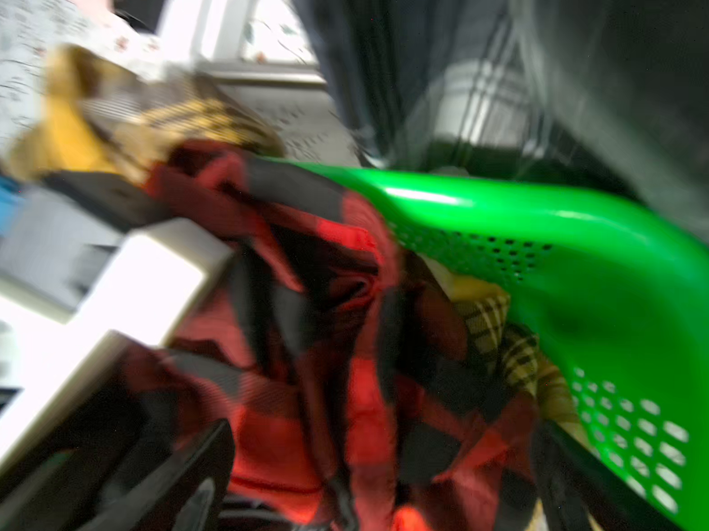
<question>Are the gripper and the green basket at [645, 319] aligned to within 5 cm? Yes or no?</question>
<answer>no</answer>
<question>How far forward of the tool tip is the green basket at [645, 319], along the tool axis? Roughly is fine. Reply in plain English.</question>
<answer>About 3 cm along the axis.</answer>
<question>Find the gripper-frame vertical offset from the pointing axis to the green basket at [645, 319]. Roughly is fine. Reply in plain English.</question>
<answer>It's 2 cm up.</answer>
